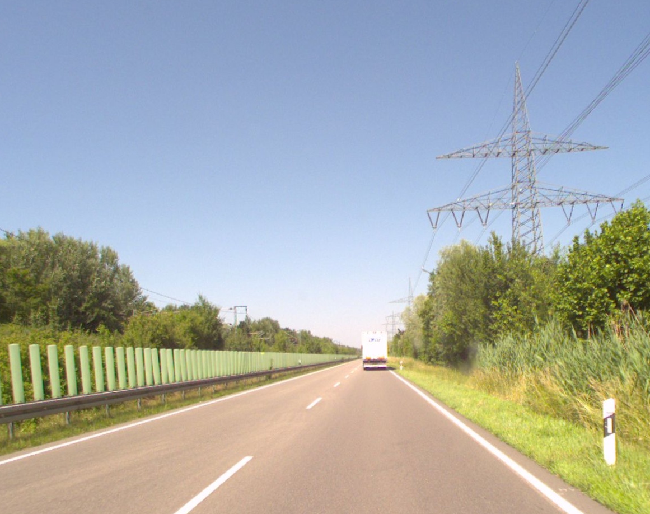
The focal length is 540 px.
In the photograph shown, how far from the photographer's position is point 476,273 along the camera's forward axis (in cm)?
3160

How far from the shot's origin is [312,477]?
6.43 meters

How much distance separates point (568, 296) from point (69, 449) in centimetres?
1575

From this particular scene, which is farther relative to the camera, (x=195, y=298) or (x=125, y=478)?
(x=195, y=298)

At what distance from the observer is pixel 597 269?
1717 cm

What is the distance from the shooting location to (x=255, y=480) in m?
6.37

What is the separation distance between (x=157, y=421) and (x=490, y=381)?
11307 millimetres

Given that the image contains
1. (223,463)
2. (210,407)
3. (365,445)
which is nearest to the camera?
(223,463)

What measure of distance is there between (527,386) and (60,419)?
11.8m

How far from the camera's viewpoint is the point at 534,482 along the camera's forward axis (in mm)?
5729

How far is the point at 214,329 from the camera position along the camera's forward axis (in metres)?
34.7

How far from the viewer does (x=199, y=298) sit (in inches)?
1407

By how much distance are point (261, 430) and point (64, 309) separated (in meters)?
71.5

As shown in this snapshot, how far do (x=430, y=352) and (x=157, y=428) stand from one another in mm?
56023

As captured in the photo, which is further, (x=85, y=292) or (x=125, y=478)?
(x=85, y=292)

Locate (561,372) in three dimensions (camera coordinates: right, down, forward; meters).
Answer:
(5.04, 2.41, 10.98)

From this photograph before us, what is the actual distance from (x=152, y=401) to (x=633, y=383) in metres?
14.8

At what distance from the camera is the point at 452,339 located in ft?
143

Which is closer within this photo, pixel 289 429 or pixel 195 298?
pixel 289 429

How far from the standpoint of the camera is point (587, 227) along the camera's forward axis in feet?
58.8

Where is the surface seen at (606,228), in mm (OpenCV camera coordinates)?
(9758, -941, 18572)

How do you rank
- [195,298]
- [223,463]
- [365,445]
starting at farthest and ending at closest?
[195,298]
[365,445]
[223,463]

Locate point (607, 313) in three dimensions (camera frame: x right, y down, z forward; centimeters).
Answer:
(881, 175, 1627)
